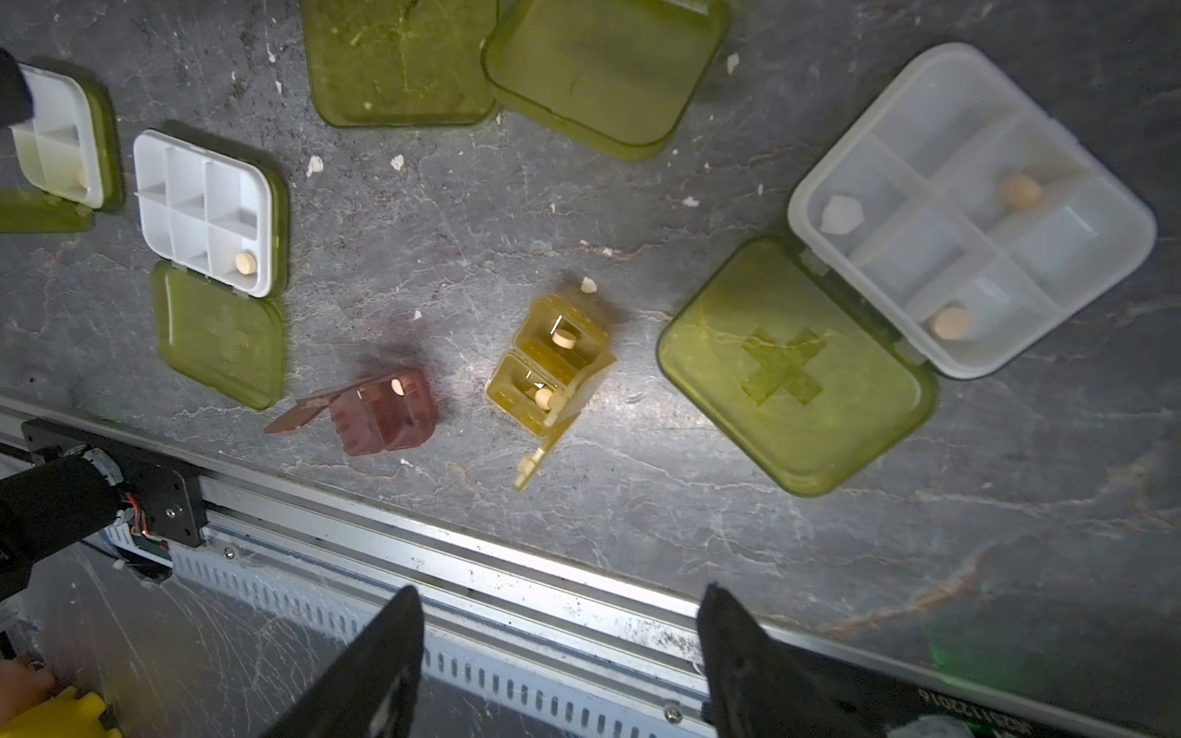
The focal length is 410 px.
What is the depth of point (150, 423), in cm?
33.0
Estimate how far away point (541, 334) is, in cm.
19.9
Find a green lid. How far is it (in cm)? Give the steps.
Location: (777, 352)
Endpoints: (706, 283), (882, 452)
Size in the image = sqrt((882 - 706)^2 + (452 - 283)^2) = 244 px
Physical size ≈ 10.0 cm
Depth = focal length * physical size / size in the image = 410 * 10.0 / 244 = 16.8 cm
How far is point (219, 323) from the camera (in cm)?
26.2
